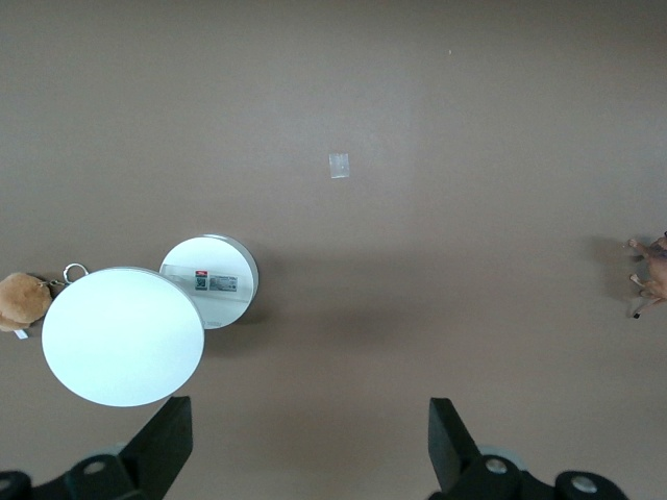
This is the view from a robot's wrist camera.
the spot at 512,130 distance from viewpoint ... 51 centimeters
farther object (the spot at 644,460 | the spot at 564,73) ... the spot at 644,460
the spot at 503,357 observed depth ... 56 centimeters
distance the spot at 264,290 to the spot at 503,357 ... 35 centimeters
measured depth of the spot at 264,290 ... 54 centimeters
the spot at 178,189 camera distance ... 51 centimeters
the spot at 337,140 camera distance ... 51 centimeters
